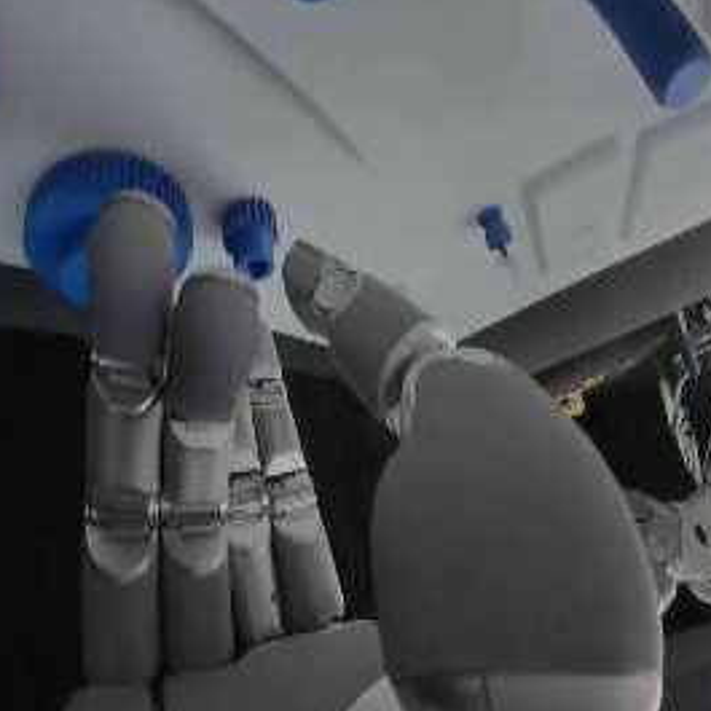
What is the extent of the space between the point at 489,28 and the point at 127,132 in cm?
10.3

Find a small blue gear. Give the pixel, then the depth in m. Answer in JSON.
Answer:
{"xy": [248, 234], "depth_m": 0.123}

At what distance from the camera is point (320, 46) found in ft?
0.267

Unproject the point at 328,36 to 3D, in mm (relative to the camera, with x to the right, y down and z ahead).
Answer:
(-6, -65, 80)

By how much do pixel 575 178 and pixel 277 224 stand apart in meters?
0.140

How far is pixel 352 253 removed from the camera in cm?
18.0

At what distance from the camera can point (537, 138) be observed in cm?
13.4

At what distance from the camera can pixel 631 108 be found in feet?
0.396

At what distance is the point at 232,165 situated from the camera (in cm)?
11.2

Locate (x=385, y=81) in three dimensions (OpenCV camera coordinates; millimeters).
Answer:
(9, -65, 98)

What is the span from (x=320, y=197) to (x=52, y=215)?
0.095 metres

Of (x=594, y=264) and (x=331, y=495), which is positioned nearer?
(x=594, y=264)

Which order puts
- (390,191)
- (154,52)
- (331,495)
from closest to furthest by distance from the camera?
(154,52) < (390,191) < (331,495)

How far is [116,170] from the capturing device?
9.0 cm

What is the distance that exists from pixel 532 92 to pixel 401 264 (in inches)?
4.13

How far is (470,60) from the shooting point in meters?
0.095

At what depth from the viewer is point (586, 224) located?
0.637ft

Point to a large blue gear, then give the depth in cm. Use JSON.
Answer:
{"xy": [55, 218], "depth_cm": 8.7}

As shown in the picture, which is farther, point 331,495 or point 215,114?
point 331,495
